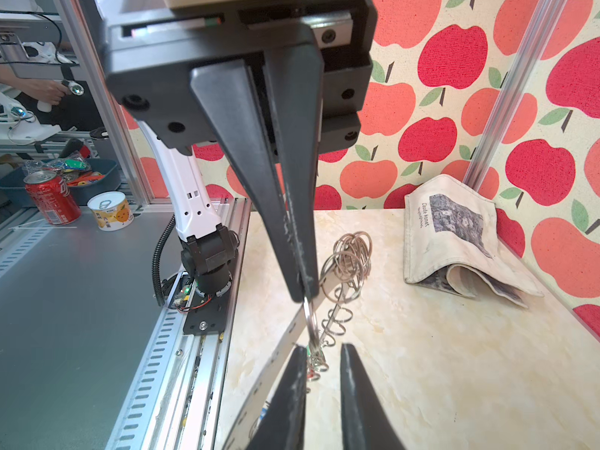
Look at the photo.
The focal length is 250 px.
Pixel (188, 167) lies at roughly 40.0 cm from the camera.
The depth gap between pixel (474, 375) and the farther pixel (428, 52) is 17.1 cm.
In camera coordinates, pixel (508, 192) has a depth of 67.2 cm.
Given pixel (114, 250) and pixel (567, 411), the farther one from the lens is pixel (114, 250).
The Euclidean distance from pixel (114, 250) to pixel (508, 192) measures 103.9 cm.
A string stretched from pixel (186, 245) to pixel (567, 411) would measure 65.2 cm.
